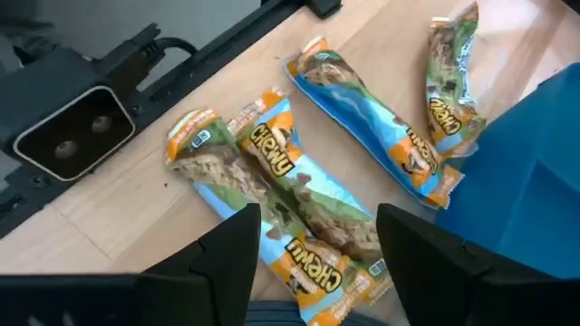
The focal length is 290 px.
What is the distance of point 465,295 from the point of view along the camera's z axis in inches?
2.40

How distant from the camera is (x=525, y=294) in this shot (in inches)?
1.87

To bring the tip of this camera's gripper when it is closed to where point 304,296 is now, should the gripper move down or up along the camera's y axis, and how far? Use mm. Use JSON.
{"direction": "down", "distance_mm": 47}

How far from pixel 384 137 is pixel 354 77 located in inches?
1.67

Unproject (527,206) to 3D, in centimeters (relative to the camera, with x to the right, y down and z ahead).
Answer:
(17.7, 3.0, 21.6)

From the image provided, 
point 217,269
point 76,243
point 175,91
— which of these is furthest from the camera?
point 175,91

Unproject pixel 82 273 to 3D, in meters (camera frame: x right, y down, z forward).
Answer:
(-0.103, 0.053, 0.143)

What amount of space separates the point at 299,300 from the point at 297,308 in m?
0.012

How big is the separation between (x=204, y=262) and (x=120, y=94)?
0.119m

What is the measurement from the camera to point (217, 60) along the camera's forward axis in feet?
0.648

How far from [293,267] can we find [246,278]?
66 millimetres

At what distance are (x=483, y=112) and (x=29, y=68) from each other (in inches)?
11.37

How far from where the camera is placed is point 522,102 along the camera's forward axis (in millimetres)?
193

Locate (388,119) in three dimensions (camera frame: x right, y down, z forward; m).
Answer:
(0.059, -0.028, 0.178)

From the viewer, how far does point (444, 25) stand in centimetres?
24.0

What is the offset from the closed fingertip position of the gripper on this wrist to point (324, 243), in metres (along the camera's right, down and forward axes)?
(0.008, 0.024, 0.049)

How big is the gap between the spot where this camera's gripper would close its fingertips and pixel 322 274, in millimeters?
53

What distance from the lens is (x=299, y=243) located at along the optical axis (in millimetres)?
149

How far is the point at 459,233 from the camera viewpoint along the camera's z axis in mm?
160

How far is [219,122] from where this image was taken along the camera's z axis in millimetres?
163

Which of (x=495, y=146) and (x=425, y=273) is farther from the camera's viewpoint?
(x=495, y=146)

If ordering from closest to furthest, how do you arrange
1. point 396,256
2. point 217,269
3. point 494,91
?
point 217,269, point 396,256, point 494,91

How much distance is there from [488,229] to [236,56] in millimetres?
181

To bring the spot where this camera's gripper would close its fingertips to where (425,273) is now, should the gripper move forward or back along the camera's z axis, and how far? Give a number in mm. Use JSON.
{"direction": "back", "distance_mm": 34}

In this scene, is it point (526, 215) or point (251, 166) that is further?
point (526, 215)

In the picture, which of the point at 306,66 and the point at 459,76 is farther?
the point at 459,76

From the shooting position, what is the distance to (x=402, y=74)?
0.754ft
